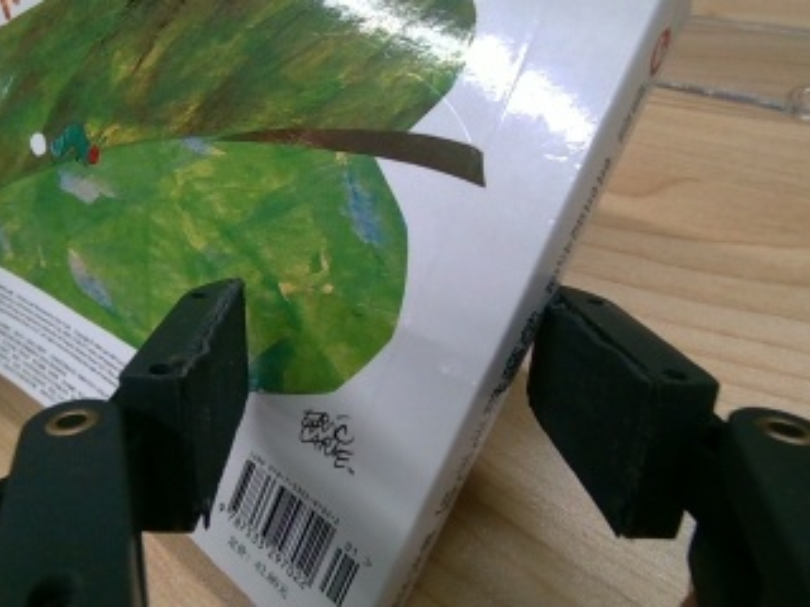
(1) After a horizontal flip (left swapped with right), which half of the image would the barcode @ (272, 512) be in, right or left?
[a] left [b] right
Solution: [b] right
(2) If you slide a card upward over the picture from the bottom, which of the barcode or the book disappears later?
[a] the barcode [b] the book
Solution: [b] the book
(3) Swinging the camera left or right would put the barcode farther from the centre of view. Which is it?
[a] right [b] left
Solution: [a] right
